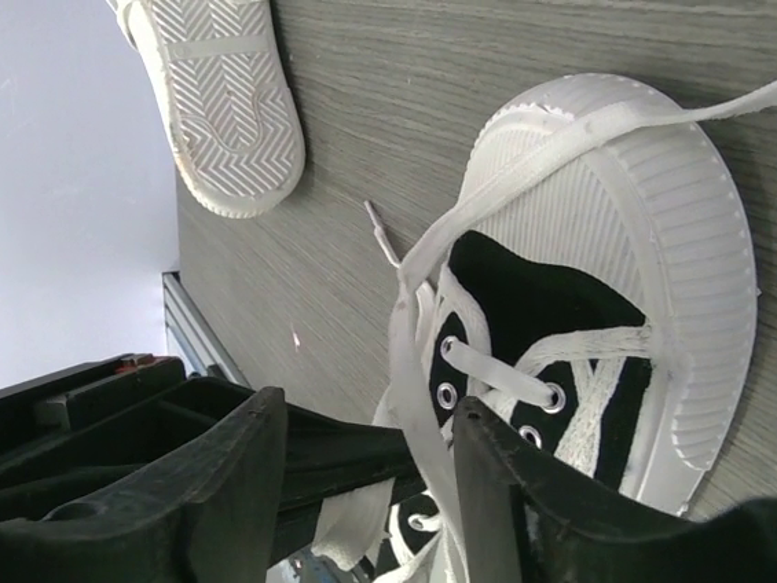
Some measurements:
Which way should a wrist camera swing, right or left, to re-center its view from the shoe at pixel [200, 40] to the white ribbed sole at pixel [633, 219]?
right

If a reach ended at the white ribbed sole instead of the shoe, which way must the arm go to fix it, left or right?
left

